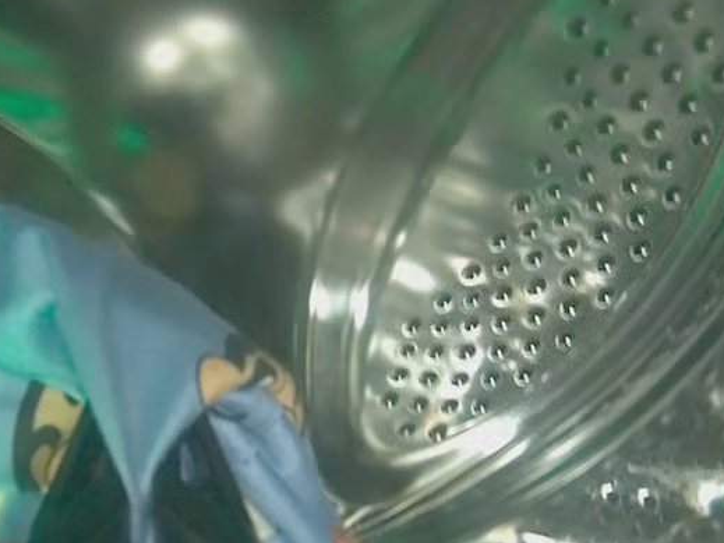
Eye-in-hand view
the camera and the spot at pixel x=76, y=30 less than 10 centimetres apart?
no

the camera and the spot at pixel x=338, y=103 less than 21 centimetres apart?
no

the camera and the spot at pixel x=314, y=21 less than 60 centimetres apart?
yes

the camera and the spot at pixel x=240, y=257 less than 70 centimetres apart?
yes

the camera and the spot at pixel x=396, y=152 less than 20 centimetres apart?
no

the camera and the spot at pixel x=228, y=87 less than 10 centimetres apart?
no

